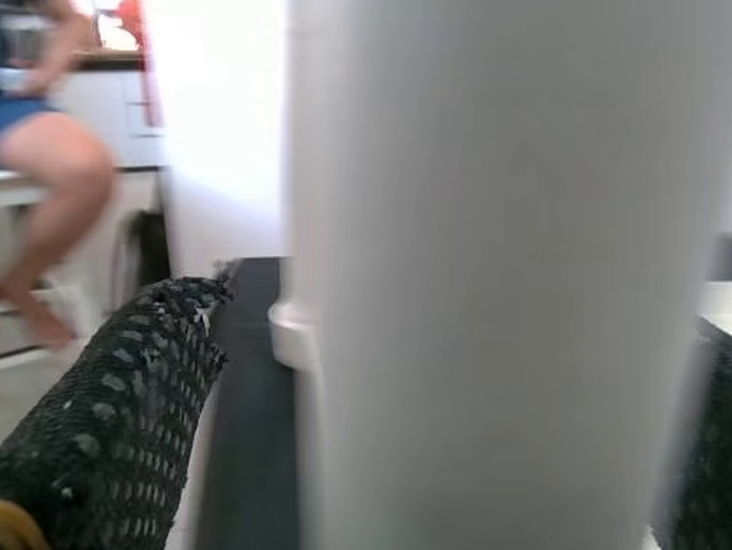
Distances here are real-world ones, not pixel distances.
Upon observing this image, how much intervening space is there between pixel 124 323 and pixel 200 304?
14 millimetres

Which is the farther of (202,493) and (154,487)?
(202,493)

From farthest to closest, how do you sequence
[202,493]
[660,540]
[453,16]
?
[202,493] → [660,540] → [453,16]

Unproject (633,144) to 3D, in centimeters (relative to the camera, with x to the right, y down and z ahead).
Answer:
(2.9, -1.4, 6.4)

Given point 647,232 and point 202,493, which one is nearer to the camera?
point 647,232

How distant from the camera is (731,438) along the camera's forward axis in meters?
0.069

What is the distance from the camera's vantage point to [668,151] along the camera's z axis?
0.065 meters

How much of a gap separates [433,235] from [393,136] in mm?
11

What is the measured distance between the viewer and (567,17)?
0.182ft

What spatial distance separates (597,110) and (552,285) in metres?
0.020

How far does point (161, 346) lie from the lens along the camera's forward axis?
7.4 centimetres

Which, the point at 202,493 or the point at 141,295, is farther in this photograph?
the point at 202,493

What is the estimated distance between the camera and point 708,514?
7.1 centimetres

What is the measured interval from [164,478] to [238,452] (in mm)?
271

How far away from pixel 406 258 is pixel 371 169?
1.0 centimetres

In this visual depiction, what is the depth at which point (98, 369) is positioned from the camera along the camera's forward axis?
6.5 centimetres

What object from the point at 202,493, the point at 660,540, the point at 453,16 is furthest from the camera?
the point at 202,493

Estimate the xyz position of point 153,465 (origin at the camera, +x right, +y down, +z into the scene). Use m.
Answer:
(-0.025, 0.022, 0.066)

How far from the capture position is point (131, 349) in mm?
69

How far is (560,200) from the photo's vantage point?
0.208ft

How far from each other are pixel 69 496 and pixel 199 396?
0.026 meters

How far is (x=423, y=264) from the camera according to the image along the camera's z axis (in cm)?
6.3

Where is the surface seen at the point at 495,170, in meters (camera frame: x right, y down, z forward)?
(0.013, -0.011, 0.060)
